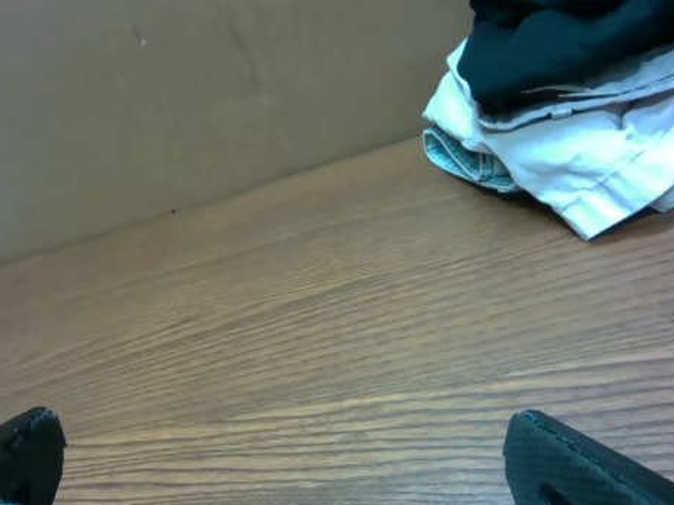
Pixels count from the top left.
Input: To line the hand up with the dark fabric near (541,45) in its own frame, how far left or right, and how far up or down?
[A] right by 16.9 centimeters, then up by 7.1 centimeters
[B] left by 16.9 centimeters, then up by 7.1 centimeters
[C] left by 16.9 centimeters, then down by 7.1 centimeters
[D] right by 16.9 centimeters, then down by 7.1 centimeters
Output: [A] right by 16.9 centimeters, then up by 7.1 centimeters
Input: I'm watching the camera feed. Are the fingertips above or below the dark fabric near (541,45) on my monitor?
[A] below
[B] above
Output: [A] below
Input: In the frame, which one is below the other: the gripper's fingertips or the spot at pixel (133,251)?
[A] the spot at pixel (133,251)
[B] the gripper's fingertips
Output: [B] the gripper's fingertips
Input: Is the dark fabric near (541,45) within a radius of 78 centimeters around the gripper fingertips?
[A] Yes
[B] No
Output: [A] Yes
